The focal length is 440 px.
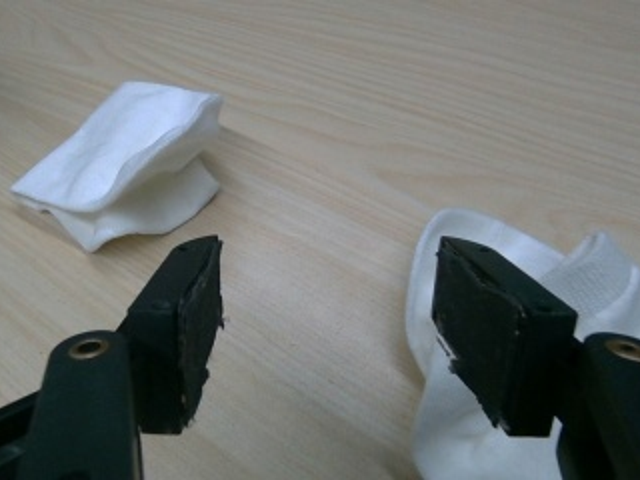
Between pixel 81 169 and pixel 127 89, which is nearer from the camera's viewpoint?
pixel 81 169

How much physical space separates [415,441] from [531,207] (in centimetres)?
11.6

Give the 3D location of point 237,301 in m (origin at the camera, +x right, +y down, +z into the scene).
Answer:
(-0.032, 0.024, 0.166)

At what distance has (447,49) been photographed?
0.901 ft

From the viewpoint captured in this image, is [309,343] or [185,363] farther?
[309,343]

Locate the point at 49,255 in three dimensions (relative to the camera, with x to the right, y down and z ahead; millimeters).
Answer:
(-116, 6, 178)

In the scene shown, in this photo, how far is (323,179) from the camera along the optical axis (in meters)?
0.206

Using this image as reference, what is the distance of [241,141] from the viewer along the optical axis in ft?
0.730

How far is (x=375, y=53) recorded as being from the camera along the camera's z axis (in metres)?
0.273

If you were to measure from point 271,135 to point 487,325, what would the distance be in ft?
0.561

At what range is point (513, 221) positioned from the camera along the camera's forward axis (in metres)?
0.192

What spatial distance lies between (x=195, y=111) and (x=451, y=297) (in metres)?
0.140

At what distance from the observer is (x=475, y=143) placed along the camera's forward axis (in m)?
0.222

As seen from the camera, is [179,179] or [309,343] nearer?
[309,343]

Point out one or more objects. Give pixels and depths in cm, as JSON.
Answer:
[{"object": "loose sock", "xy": [599, 287], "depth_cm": 14.3}]

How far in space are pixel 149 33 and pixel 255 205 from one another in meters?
0.181

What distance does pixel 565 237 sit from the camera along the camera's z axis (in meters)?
0.187

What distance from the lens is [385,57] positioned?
0.270m
